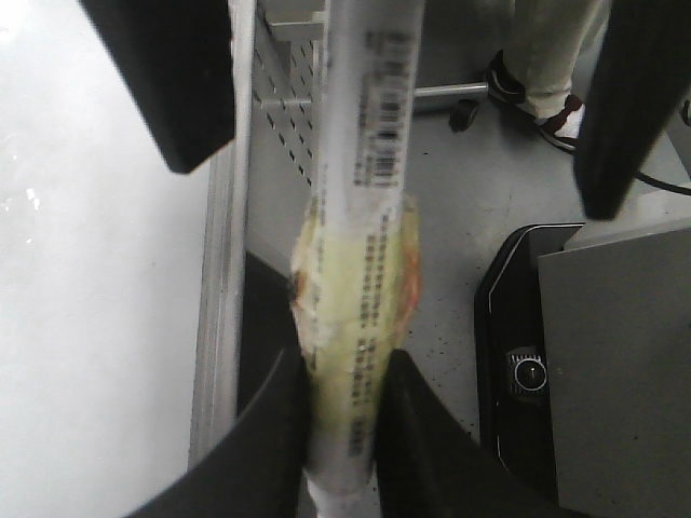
- depth separation the white barcode-labelled marker at (363, 217) to the spot at (636, 340): 51.1 centimetres
- depth separation the spot at (48, 314) to the spot at (163, 290): 3.2 centimetres
- depth separation the spot at (621, 378) to the spot at (475, 301): 39.6 centimetres
- Euclidean distance the white barcode-labelled marker at (363, 217) to the spot at (475, 301): 97.0 centimetres
- lens-to-spot at (444, 260) distance: 106.5 centimetres
- measured depth of the spot at (483, 22): 117.5 centimetres
